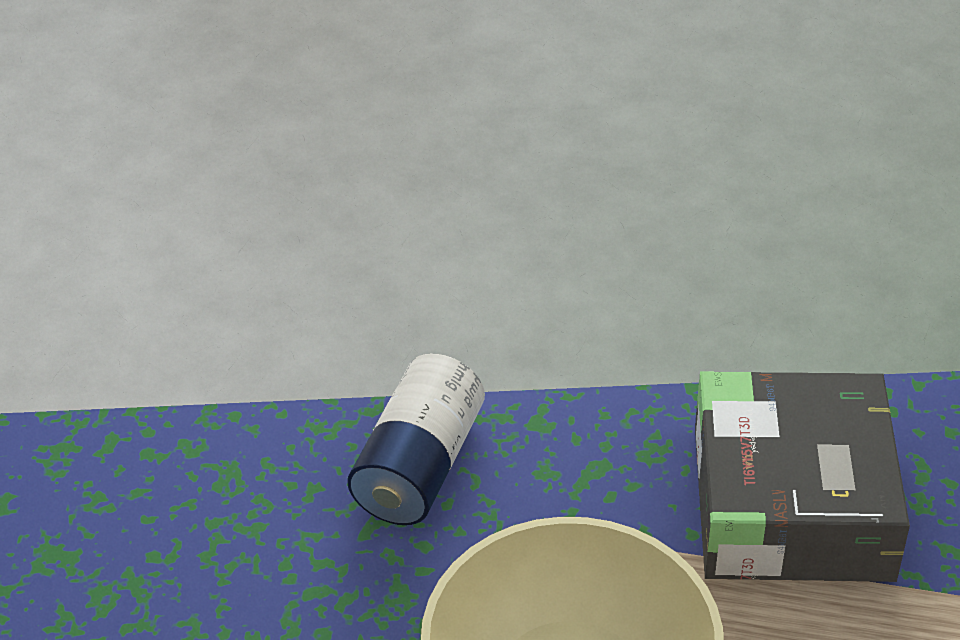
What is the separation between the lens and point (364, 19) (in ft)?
7.653

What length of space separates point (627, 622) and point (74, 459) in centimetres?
23.0

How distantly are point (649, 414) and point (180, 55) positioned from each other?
5.509 ft

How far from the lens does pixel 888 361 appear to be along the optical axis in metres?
1.870

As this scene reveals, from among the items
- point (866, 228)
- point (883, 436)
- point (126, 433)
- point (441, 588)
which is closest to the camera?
point (441, 588)

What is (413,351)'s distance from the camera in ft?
6.220

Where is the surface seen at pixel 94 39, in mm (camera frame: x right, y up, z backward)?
(-501, 365, -2314)

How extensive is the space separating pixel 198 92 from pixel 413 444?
5.364 feet

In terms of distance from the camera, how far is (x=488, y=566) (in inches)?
24.75

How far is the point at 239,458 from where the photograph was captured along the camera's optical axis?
70.1 cm

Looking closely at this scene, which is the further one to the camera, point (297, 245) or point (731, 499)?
point (297, 245)

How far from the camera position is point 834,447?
65.2 cm

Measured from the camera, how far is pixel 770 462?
25.51 inches

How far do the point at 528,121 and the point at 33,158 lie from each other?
59.9 cm

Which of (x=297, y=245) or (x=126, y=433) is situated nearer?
(x=126, y=433)

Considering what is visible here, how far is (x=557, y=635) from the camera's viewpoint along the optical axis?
0.632m

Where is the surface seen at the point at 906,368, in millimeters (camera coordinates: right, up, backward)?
(446, -51, -1862)
